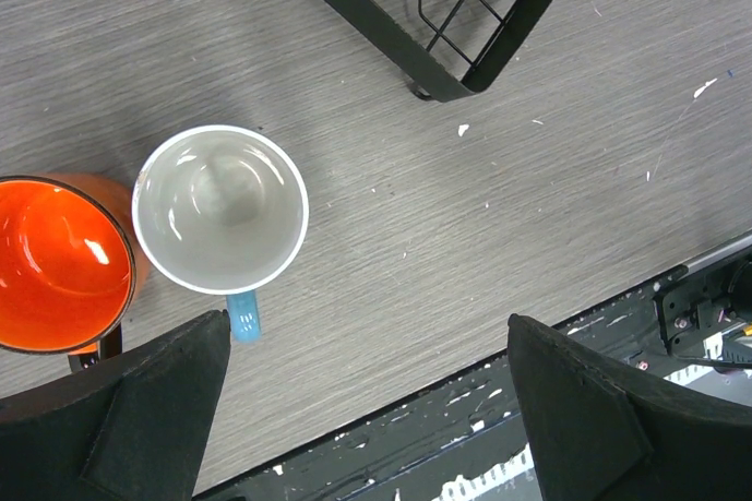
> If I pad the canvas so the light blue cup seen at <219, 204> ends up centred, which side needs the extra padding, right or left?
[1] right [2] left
2
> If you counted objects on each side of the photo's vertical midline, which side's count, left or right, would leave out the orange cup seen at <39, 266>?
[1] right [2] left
1
